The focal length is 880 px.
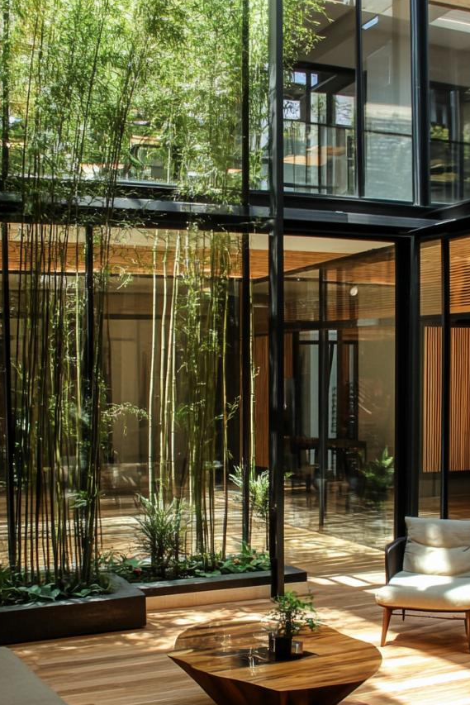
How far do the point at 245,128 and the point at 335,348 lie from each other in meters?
2.20

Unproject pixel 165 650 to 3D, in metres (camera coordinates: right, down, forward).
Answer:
(-0.44, 1.89, 5.52)

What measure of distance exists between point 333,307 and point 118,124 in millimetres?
2759

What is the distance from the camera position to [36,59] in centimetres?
613

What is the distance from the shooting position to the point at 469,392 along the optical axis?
7.77 m

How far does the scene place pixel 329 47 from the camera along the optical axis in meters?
7.70

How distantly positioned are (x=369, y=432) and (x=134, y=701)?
415 cm

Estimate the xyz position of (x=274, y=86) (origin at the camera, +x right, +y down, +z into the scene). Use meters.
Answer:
(0.31, -2.06, 6.94)

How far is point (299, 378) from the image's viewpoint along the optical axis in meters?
8.10

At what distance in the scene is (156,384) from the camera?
683cm

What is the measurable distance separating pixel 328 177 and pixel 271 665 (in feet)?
15.4

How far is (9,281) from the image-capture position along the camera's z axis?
20.7 ft

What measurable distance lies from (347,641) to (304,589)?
2.34m

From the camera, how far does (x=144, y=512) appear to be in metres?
6.76

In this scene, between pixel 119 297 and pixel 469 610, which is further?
pixel 119 297

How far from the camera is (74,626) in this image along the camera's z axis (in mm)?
5831

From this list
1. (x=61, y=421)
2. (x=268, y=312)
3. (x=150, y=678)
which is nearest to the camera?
(x=150, y=678)

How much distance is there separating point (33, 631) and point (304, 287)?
3899 mm

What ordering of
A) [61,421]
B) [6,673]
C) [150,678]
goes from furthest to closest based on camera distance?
1. [61,421]
2. [150,678]
3. [6,673]

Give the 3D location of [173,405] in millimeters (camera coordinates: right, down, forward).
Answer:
(-480, 411, 6807)

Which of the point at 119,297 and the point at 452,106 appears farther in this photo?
the point at 452,106

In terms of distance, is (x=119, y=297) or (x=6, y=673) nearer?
(x=6, y=673)

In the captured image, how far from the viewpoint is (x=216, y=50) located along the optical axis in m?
6.86
